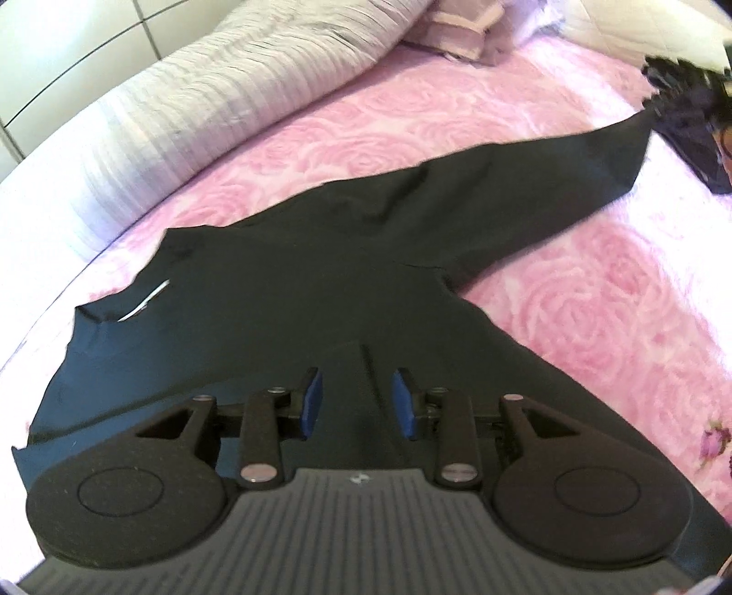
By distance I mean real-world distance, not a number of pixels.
| range the spot at (398, 104) to the spot at (632, 197) | 28.9cm |
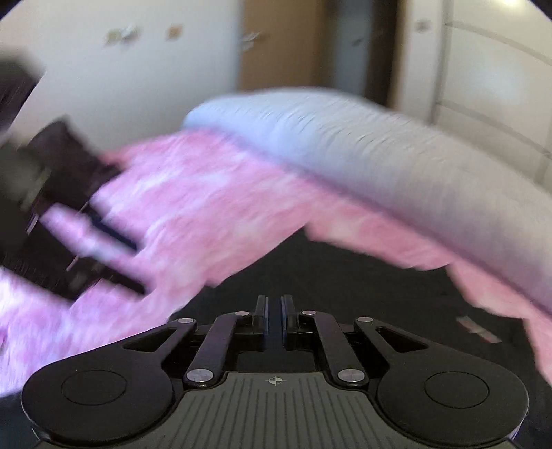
| range the spot at (130, 122) to the spot at (391, 343) | 175.6cm |
